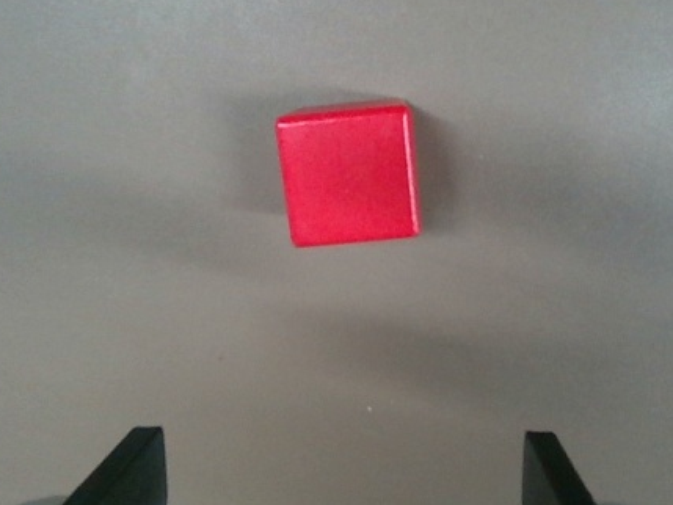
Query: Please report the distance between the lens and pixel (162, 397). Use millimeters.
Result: 314
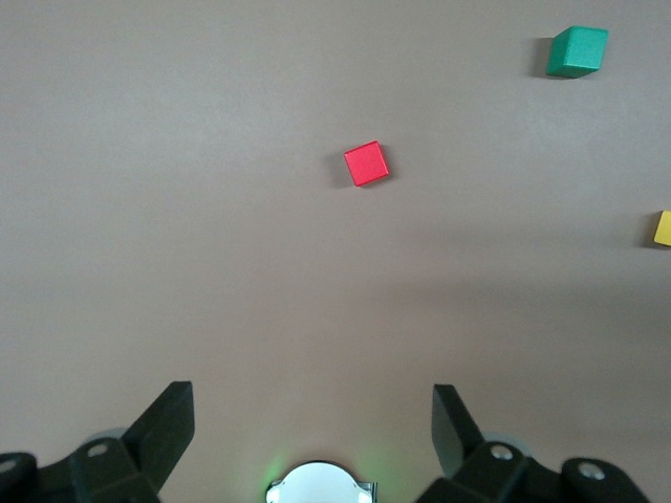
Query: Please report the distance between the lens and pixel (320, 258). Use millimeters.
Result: 641
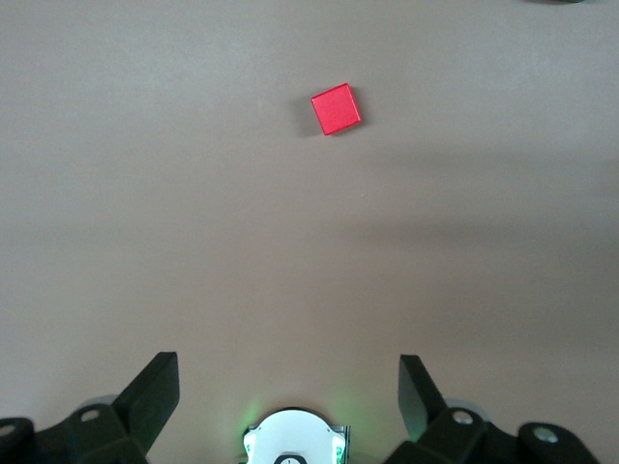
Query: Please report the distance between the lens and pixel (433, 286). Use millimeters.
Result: 594
